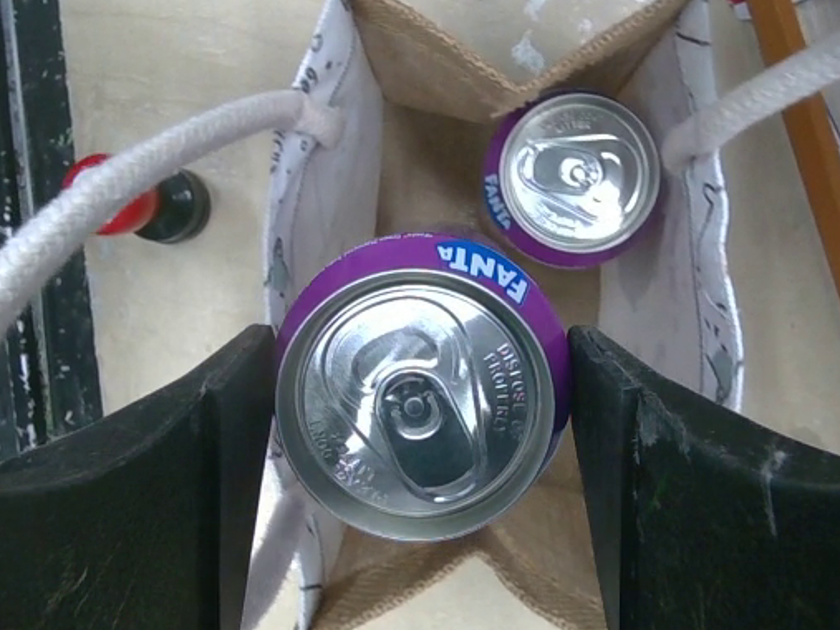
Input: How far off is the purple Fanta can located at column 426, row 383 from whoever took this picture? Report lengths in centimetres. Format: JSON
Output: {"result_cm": 12.4}
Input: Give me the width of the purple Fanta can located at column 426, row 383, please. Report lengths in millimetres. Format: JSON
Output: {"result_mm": 57}
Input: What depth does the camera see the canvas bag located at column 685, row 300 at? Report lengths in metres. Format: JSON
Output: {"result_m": 0.212}
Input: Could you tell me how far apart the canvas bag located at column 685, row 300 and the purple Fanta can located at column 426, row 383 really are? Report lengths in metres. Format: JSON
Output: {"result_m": 0.123}
